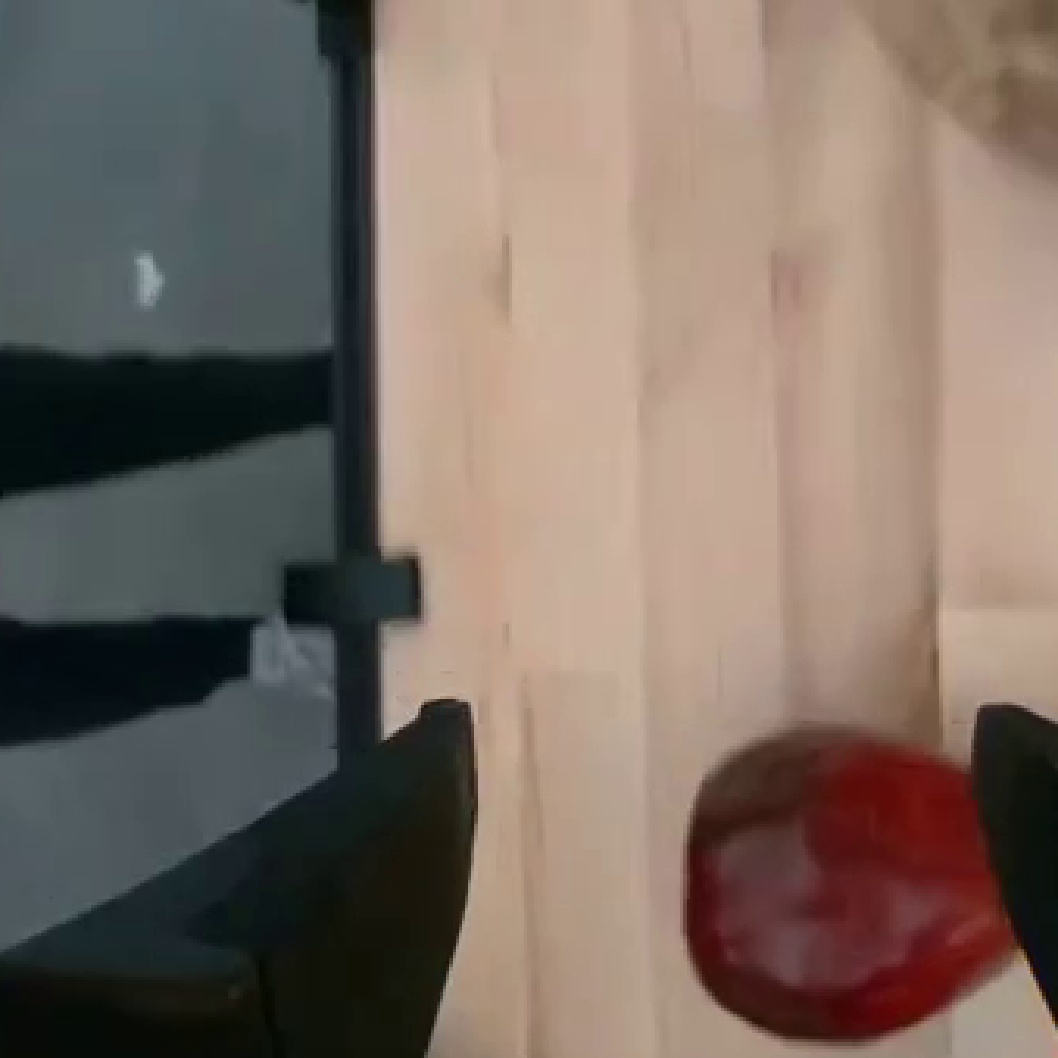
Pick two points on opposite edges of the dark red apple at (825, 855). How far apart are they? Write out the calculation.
Physical size ≈ 7.3 cm
Edges: (791, 735), (877, 1035)
Size in the image = √((877 - 791)² + (1035 - 735)²) = 312 px
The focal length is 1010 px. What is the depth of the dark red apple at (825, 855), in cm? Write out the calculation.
Distance = focal length × physical size / size in the image = 1010 × 7.3 / 312 = 23.6 cm
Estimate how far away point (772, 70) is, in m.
0.317
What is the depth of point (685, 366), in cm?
32.5
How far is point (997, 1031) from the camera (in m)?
0.283
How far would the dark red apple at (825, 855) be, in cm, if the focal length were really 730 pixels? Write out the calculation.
Distance = focal length × physical size / size in the image = 730 × 7.3 / 312 = 17.1 cm
